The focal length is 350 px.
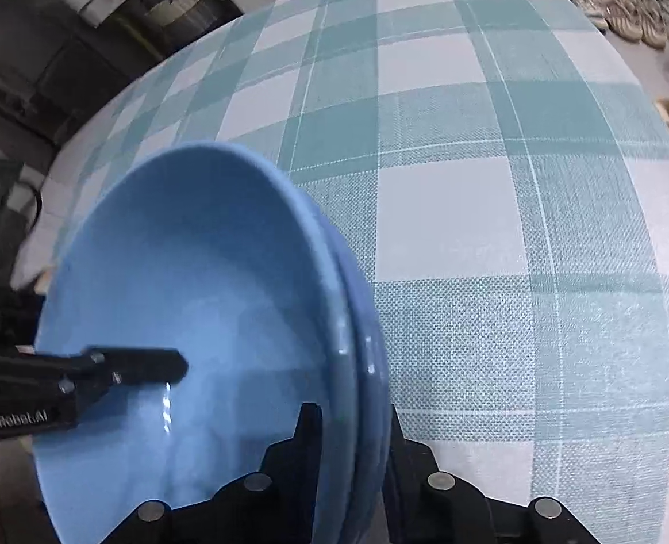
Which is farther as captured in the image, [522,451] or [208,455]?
[208,455]

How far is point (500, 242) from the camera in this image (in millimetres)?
158

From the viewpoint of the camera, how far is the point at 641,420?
99mm

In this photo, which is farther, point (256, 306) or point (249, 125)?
point (249, 125)

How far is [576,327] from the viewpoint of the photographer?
0.422ft

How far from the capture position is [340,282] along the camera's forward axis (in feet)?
0.247

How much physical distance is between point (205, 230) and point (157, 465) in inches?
4.75

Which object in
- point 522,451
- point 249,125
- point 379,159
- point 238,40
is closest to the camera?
point 522,451

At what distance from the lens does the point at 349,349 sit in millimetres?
70

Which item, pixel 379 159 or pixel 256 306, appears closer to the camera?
pixel 256 306

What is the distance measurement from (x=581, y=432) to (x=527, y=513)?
0.081 m

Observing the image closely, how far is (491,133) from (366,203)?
88 mm

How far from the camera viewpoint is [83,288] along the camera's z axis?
5.48 inches

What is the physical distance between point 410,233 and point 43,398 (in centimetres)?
17.8

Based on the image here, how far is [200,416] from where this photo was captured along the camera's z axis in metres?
0.155

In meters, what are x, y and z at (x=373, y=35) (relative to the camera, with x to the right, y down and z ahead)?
(0.033, -0.222, 0.273)

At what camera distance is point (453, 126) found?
197 millimetres

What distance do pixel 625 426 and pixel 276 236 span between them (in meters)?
0.167

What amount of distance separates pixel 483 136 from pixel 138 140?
0.401 meters

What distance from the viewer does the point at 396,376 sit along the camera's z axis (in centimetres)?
15.3

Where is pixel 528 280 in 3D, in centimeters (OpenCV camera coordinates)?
(8.9, 0.1, 14.6)

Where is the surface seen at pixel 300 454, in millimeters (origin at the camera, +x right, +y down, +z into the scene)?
(-9, 46, 81)

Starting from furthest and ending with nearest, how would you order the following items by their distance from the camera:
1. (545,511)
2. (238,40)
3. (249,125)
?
(238,40)
(249,125)
(545,511)
